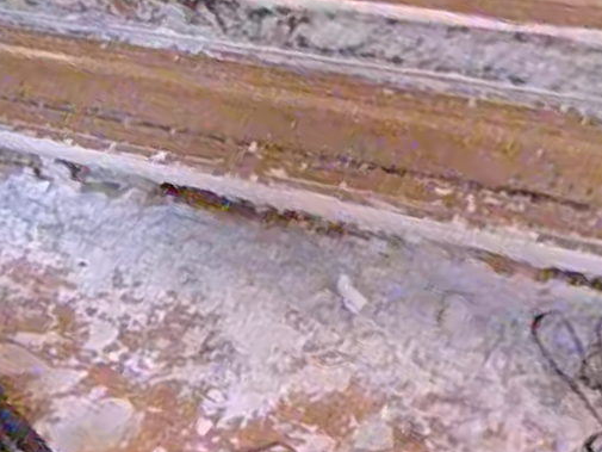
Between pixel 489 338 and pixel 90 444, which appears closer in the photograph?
pixel 90 444

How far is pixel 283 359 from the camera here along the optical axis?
44.7 centimetres

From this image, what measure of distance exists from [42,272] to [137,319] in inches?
2.86

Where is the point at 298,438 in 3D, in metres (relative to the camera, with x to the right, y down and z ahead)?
(-0.003, 0.105, 0.419)

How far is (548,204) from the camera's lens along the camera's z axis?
45.8cm

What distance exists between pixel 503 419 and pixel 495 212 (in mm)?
106

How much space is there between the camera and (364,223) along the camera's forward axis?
0.460 meters

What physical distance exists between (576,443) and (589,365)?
0.044 metres

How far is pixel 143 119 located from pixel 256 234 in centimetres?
10.1

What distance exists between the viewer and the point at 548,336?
1.499 ft

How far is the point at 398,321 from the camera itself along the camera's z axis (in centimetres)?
46.1

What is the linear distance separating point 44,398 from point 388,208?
21.3 cm

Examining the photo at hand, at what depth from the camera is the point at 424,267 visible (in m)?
0.481

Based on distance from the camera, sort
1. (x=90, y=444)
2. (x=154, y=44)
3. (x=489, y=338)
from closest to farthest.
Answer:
(x=90, y=444) → (x=489, y=338) → (x=154, y=44)

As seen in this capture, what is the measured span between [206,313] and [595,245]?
0.209 meters

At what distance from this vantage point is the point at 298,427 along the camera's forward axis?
423 mm

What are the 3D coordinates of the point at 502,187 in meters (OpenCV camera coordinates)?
(0.109, -0.022, 0.465)

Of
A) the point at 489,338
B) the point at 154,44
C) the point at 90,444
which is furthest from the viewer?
the point at 154,44

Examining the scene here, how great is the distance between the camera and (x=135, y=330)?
459 millimetres

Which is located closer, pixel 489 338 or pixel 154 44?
pixel 489 338

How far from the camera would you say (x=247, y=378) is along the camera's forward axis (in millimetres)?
440

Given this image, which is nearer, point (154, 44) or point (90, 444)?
point (90, 444)

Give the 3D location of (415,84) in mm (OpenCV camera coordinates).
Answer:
(72, -91, 528)
